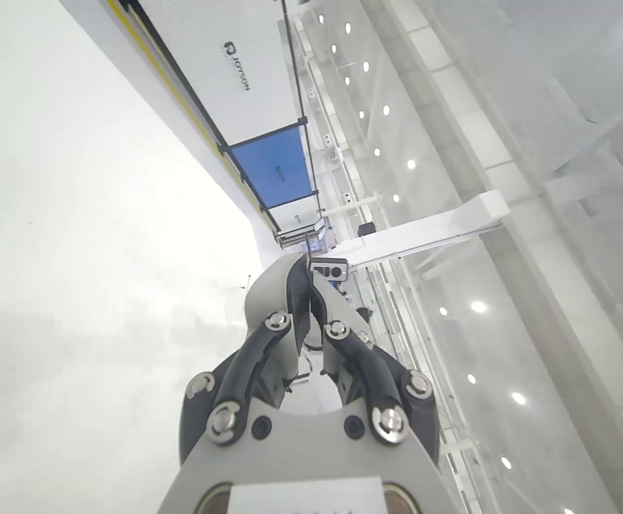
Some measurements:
Find the difference in distance from the camera, the point at 475,161 versus the point at 71,469. Give it in m.
=> 3.07
Measure the point at 510,76 to the point at 103,172, straight line. Give it in m.
=> 4.43
Let me know the depth of the point at 541,404. Give it in m.
=> 3.10
Who is nearer to the camera, the point at 321,127 or the point at 103,172?
=> point at 103,172
Taking depth into account, what's the distance between the point at 155,250 and the point at 71,469 in m?
=> 0.23
Is the gap between the camera and the point at 155,250 smaller than 0.4 m? Write 1 for yes and 0 for no.
=> 1
What is the distance between the camera and the point at 510,76 in m?
=> 2.70
